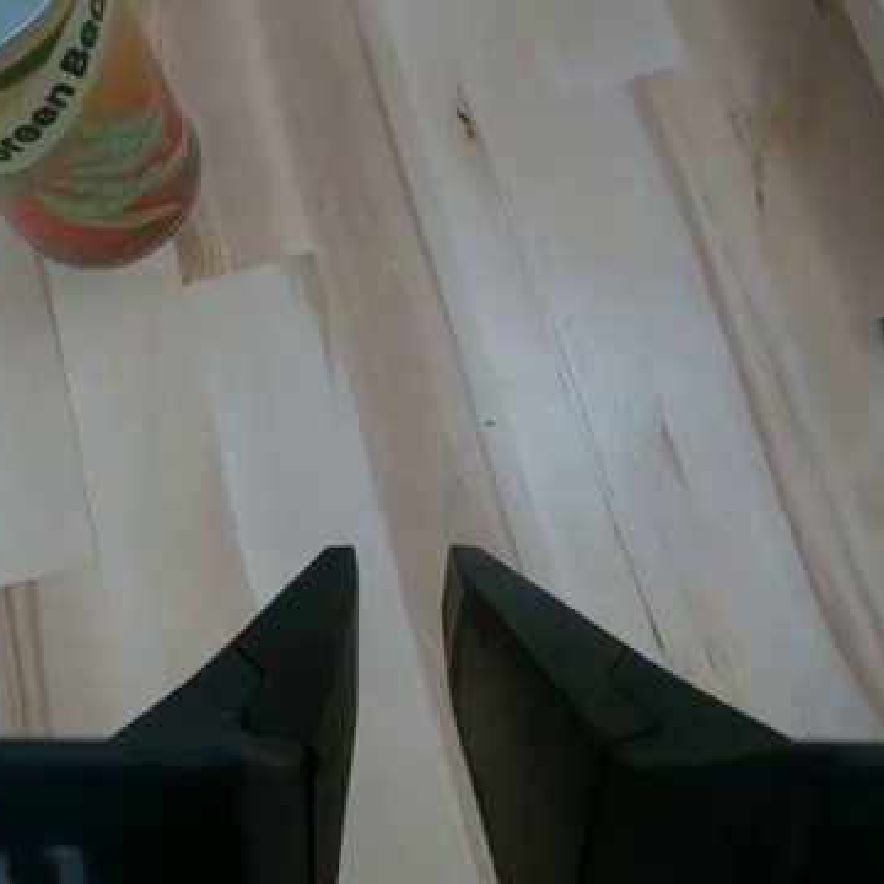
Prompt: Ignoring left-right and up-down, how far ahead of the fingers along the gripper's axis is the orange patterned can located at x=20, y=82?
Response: 96 mm forward.

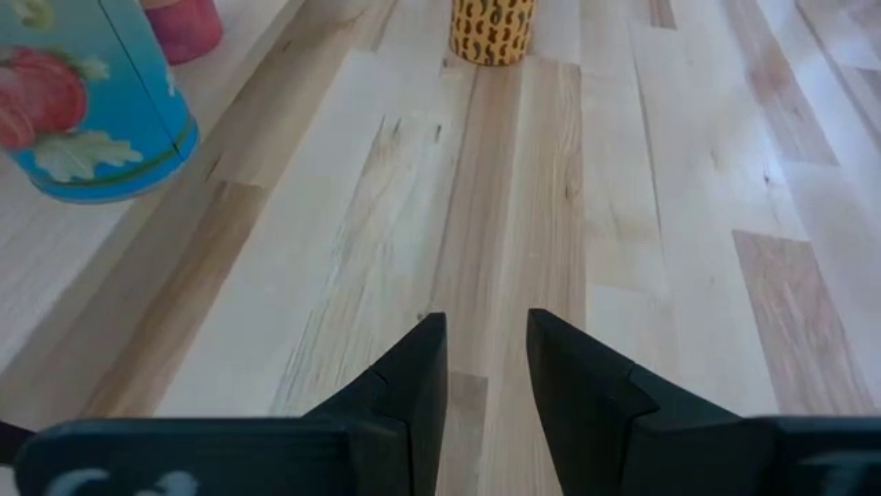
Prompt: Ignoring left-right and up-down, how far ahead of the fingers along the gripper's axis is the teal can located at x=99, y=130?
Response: 73 mm forward.

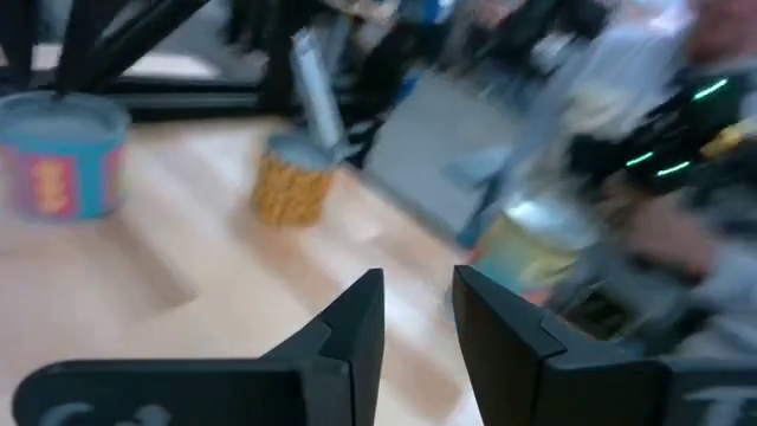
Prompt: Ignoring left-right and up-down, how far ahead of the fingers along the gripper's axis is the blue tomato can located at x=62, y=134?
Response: 132 mm forward.

